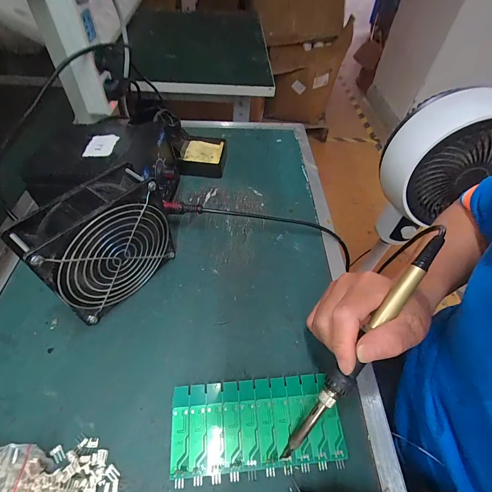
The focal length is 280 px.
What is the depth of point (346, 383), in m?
0.21
